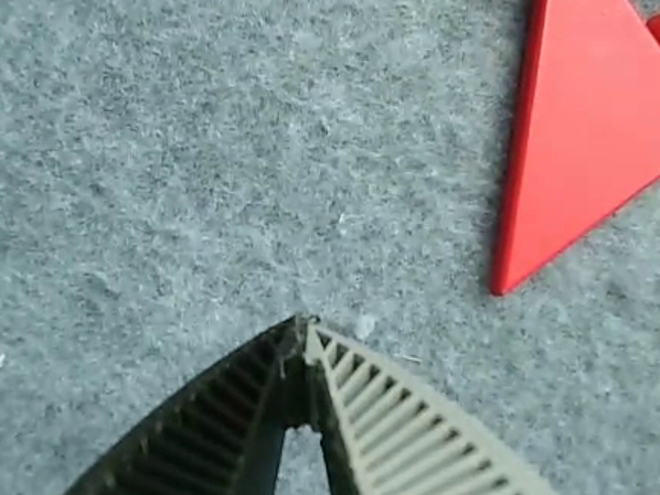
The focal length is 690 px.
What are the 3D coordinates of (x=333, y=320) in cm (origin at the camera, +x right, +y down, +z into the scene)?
(0.1, 1.7, 16.3)

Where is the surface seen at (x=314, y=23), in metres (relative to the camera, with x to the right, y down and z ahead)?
(-0.004, -0.055, 0.167)

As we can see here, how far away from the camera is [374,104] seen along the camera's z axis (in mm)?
167

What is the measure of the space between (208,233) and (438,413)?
8.0 cm

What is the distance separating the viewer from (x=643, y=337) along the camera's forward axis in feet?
0.553

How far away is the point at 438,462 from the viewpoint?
92mm

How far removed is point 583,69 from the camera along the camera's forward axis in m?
0.161

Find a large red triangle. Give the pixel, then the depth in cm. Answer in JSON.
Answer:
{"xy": [589, 113], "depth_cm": 16.1}

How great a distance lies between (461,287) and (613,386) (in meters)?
0.045

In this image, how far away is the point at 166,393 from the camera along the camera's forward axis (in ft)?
0.525

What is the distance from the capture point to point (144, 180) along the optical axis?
0.162 meters

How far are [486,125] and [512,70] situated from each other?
15 millimetres

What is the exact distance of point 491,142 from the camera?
16.8 centimetres

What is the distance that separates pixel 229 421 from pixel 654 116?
12.3cm

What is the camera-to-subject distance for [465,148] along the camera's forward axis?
16.8 centimetres
